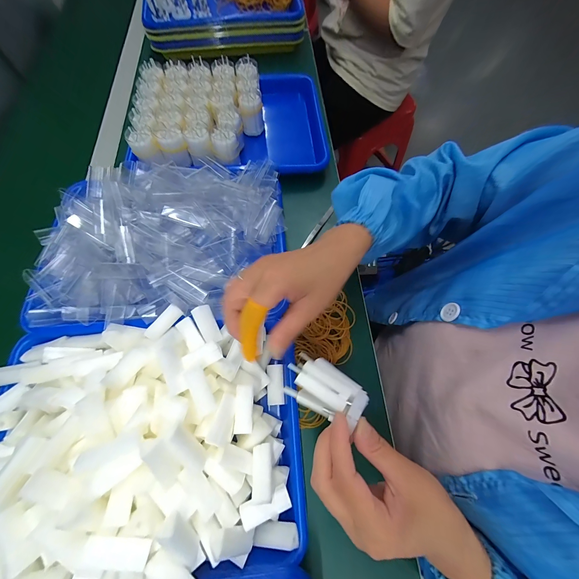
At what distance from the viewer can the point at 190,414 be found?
0.253 m

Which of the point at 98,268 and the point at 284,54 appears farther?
the point at 284,54

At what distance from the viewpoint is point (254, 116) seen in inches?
17.75

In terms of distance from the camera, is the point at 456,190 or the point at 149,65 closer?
the point at 456,190

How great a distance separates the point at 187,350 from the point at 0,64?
7.022ft

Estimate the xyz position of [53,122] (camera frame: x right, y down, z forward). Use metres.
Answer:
(-1.017, -0.720, 1.097)

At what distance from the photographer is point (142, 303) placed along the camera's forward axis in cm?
32.0

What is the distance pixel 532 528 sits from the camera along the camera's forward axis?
170 mm

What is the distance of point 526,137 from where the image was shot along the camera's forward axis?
0.255 metres

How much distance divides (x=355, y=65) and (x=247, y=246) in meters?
0.868

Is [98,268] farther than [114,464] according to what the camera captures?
Yes

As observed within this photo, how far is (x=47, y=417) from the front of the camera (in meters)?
0.265

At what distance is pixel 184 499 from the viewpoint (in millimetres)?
222

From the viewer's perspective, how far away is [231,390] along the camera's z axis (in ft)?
0.901

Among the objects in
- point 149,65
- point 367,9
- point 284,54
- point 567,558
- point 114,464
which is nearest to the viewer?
point 567,558

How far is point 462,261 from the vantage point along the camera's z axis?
306 millimetres

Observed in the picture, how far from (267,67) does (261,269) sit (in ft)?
2.448

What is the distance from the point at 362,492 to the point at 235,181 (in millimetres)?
382

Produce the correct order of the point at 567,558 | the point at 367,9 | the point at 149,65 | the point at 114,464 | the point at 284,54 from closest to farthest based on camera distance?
the point at 567,558, the point at 114,464, the point at 149,65, the point at 284,54, the point at 367,9

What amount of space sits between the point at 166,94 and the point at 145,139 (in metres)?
0.109

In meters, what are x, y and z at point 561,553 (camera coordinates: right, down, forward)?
(0.167, 0.162, 0.156)

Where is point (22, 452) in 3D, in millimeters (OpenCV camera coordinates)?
(-237, 144, 225)

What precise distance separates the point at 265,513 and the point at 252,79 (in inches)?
24.25
